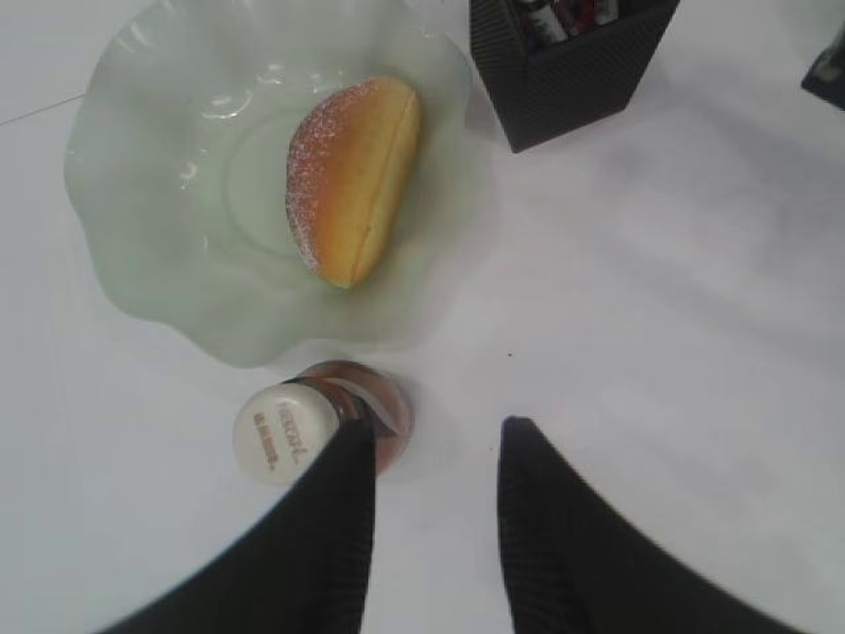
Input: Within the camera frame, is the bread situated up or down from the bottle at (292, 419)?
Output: Up.
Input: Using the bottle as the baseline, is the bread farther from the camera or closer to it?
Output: Farther.
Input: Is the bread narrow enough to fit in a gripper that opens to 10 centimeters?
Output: Yes.
